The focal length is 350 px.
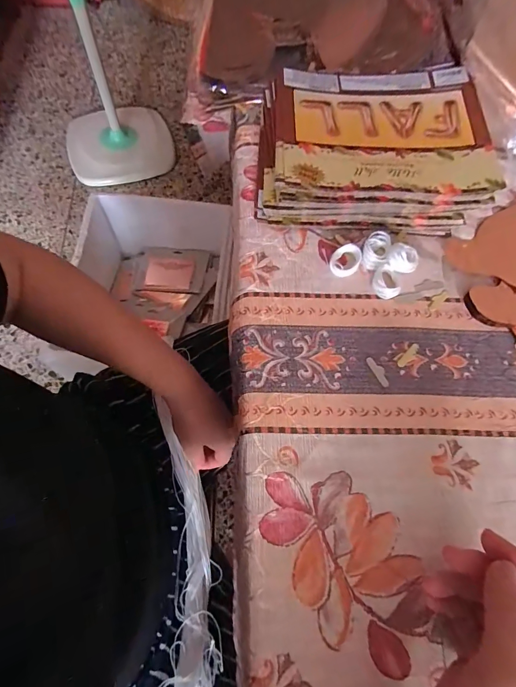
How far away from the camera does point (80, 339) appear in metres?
0.344

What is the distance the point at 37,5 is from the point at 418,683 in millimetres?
2478

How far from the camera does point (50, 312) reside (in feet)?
1.065

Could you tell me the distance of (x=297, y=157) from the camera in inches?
13.22

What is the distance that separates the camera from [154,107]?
1.441 m

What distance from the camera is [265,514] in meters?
0.249

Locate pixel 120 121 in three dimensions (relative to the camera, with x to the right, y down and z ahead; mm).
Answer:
(-507, -813, 1369)

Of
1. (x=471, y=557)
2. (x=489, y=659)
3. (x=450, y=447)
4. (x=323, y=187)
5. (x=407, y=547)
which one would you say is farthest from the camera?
(x=323, y=187)

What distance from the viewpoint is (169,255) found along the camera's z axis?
1.058 m

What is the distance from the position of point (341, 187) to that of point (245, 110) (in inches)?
6.89

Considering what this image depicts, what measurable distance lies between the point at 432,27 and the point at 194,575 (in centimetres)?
67.6

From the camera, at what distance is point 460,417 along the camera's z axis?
28.8 cm

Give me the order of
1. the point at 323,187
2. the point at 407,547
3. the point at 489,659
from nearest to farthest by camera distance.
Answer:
the point at 489,659 < the point at 407,547 < the point at 323,187

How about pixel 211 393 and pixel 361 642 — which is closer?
pixel 361 642

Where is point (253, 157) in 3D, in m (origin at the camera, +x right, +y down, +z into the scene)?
(-0.005, -0.197, 0.394)

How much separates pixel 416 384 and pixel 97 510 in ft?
1.134

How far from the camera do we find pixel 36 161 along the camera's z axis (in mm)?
1264

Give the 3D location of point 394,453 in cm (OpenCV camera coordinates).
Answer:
(10.7, 8.7, 27.2)

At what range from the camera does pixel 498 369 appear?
307mm

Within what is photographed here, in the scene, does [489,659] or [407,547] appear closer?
[489,659]

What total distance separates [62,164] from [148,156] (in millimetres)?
292

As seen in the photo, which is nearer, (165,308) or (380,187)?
(380,187)

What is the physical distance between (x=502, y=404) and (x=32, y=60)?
6.474 feet
